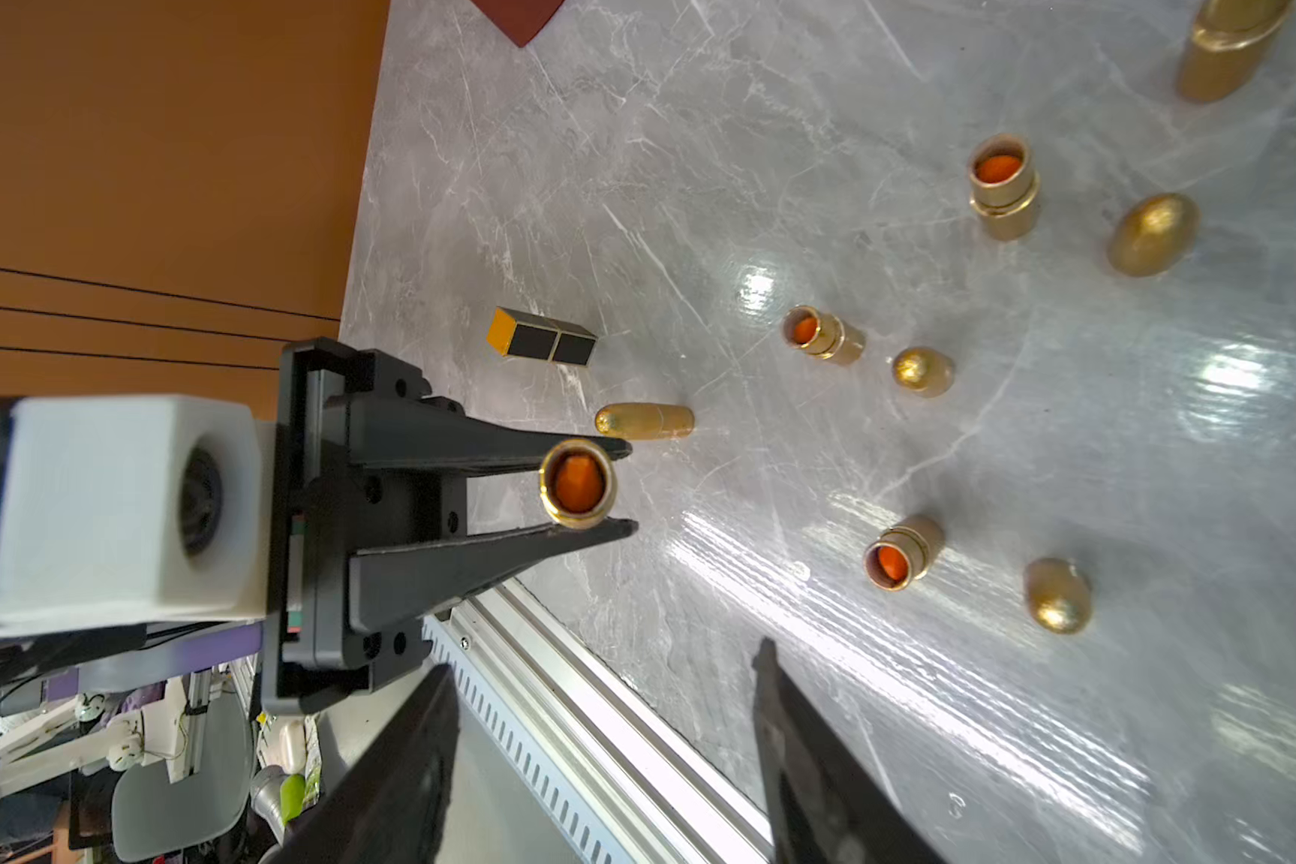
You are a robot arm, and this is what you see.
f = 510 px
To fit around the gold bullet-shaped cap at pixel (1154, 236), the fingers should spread 3.1 centimetres.
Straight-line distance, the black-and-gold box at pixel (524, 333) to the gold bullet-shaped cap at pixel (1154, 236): 26.9 centimetres.
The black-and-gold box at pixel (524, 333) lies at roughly 31.0 centimetres from the camera.
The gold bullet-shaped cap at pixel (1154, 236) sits 15.6 centimetres from the camera.
